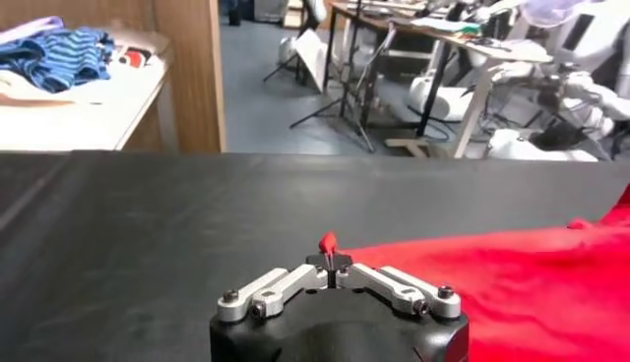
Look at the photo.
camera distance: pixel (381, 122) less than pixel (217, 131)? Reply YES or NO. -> NO
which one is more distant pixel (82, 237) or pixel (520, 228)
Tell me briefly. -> Pixel (520, 228).
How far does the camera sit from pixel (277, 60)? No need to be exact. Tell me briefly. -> 370 centimetres, roughly.
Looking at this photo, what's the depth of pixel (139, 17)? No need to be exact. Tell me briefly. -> Close to 102 centimetres.
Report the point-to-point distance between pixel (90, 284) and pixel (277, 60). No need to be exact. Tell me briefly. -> Best guess: 376 centimetres.
